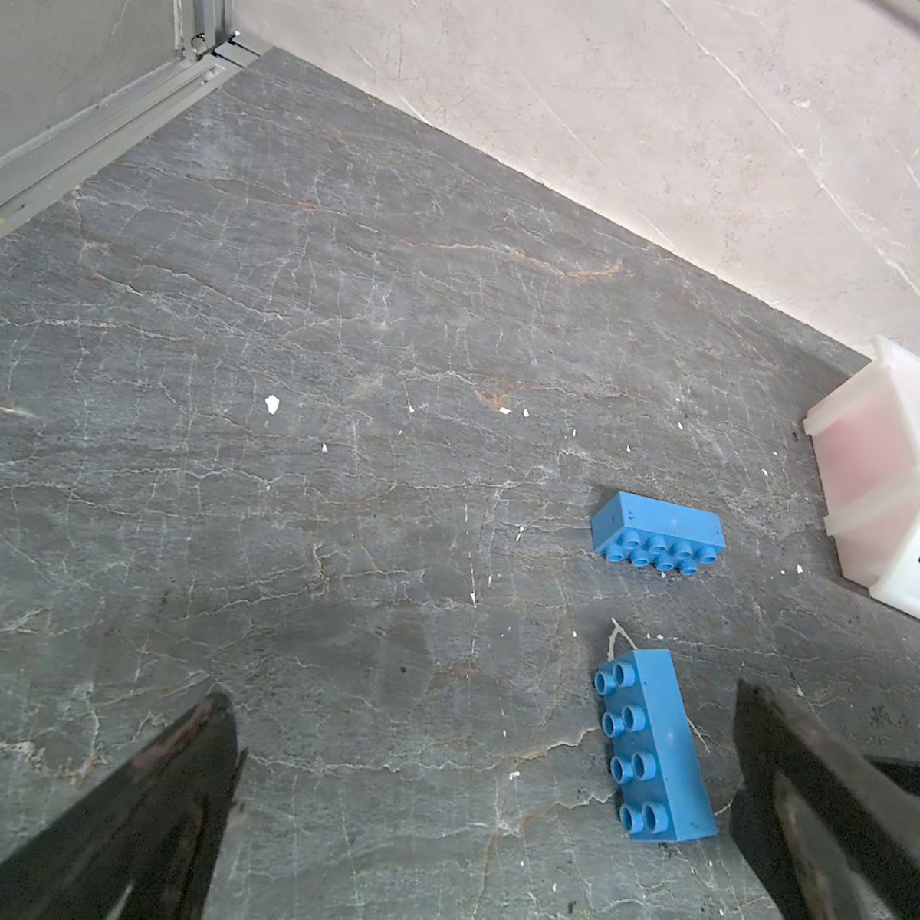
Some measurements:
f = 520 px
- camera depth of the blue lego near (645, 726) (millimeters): 211
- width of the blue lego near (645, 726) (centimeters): 3.6
